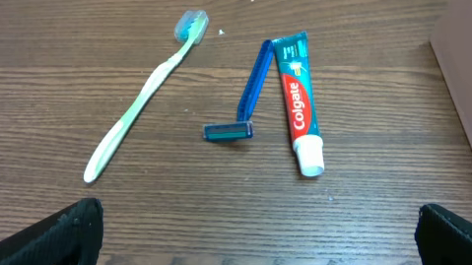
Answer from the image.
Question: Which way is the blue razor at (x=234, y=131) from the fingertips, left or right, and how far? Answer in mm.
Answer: It's 21 millimeters to the left.

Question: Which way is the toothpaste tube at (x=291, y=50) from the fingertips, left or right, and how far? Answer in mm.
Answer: It's 26 millimeters to the right.

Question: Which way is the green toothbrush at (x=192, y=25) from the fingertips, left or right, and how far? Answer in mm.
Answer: It's 69 millimeters to the left.

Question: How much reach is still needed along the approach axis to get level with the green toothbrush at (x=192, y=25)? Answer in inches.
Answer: 9.6 inches or so.

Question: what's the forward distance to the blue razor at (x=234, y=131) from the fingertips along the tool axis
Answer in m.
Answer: 0.135 meters more.

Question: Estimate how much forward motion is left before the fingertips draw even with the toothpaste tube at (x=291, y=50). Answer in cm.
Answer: 20.9 centimeters along the approach axis.

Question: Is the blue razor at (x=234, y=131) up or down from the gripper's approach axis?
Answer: Move the gripper down.

